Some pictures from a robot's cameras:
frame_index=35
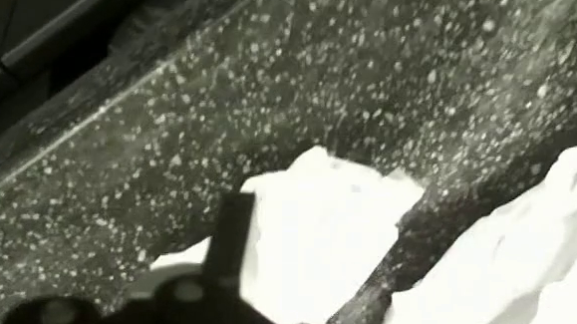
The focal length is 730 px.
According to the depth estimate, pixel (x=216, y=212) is 28.0 cm from the camera.
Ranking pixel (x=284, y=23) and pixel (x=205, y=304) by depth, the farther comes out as pixel (x=284, y=23).
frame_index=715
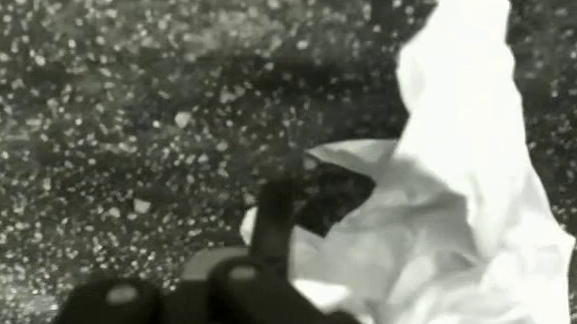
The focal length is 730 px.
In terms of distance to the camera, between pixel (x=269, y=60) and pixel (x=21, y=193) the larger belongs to pixel (x=21, y=193).
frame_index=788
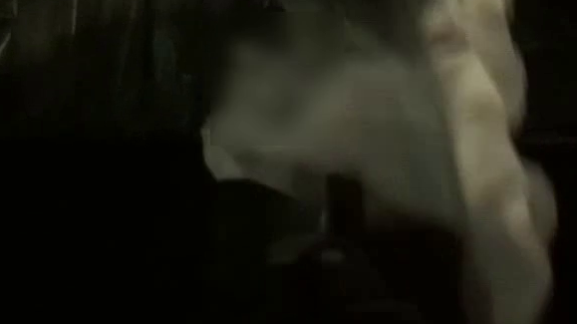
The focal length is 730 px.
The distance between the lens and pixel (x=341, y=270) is 11.8 cm.
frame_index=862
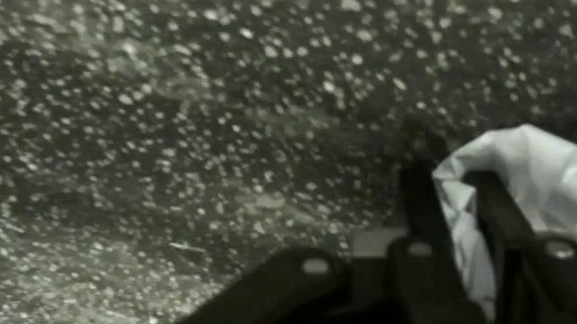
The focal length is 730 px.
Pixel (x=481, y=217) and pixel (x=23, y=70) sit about 11.5 cm from each other.
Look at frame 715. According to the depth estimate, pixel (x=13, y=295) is 25.5 cm from the camera.
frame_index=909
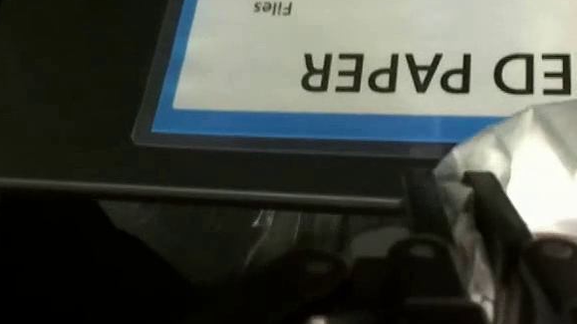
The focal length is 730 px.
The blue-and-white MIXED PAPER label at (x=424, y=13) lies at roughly 29.4 cm from the camera.
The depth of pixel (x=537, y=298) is 11.6 cm.
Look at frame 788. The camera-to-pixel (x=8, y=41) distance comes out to 38.8 cm.
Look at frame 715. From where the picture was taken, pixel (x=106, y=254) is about 23.2 cm away.
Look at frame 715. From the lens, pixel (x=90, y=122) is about 19.5 cm away.
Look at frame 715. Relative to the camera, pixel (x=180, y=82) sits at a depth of 18.1 cm.
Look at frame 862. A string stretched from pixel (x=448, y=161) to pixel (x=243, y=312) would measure 7.7 cm.
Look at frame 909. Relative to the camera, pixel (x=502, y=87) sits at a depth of 27.3 cm.
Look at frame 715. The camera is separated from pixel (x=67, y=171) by 21.0 cm.
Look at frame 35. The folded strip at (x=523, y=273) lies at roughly 28.6 cm from the camera.
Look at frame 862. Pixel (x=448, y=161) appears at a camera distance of 16.6 cm.
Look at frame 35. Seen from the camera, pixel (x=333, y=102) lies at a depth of 26.5 cm.
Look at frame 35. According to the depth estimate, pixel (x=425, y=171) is 29.1 cm from the camera.
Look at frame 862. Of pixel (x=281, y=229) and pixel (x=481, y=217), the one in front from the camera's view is pixel (x=481, y=217).
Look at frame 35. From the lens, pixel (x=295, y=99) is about 26.1 cm away.
